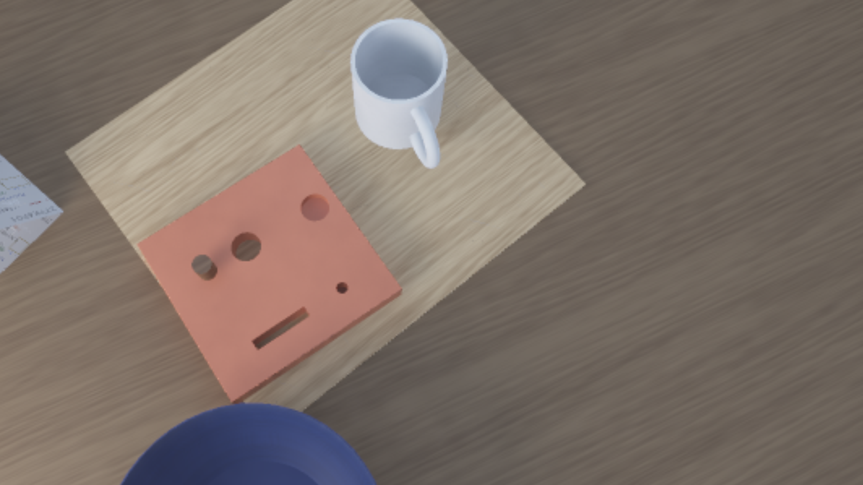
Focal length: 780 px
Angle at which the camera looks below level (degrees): 73°
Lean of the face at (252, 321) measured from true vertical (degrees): 90°
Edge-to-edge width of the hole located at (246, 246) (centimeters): 2 centimetres
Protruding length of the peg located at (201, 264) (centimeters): 2 centimetres
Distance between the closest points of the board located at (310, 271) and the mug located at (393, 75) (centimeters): 5 centimetres
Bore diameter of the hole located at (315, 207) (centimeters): 2 centimetres
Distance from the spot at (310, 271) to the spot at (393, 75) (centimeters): 18 centimetres
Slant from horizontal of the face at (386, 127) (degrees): 90°
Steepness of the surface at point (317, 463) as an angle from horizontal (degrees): 44°
